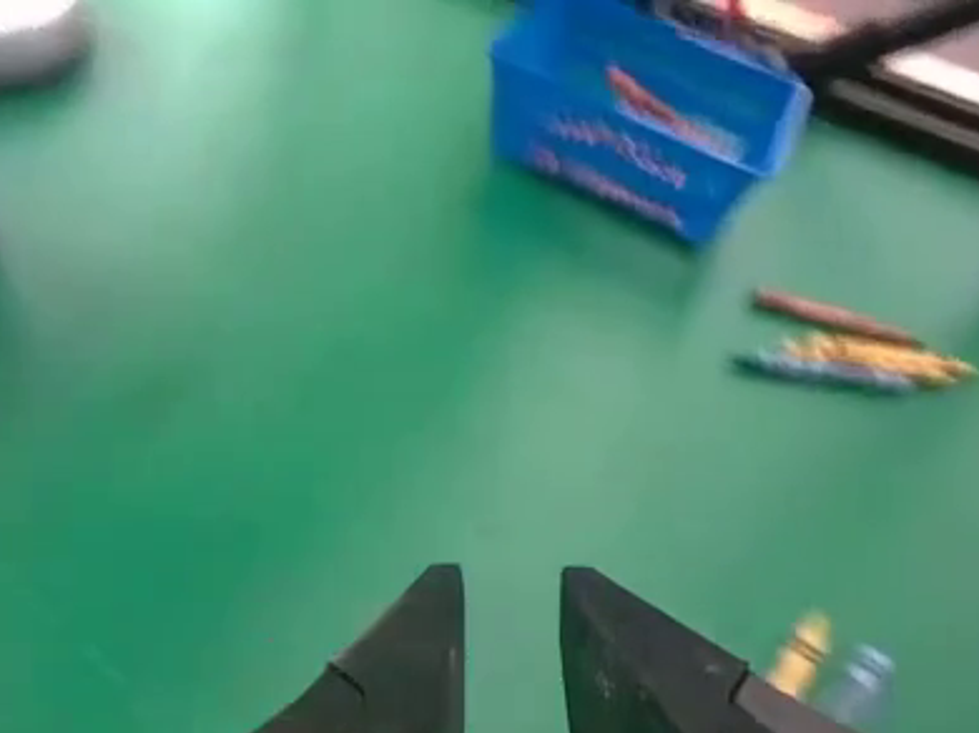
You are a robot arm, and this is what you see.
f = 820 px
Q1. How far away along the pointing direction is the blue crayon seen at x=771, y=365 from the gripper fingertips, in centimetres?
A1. About 27.1 cm along the axis.

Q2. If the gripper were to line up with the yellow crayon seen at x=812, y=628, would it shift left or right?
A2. Right!

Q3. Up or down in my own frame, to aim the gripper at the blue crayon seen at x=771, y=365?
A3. It's down in the gripper's frame.

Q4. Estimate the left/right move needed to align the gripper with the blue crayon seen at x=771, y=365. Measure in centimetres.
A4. Close to 14.1 cm to the right.

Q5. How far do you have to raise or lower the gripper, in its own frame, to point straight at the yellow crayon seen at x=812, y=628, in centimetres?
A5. It's 10.1 cm down in the gripper's frame.

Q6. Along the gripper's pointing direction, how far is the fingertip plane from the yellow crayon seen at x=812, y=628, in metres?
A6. 0.156 m more.

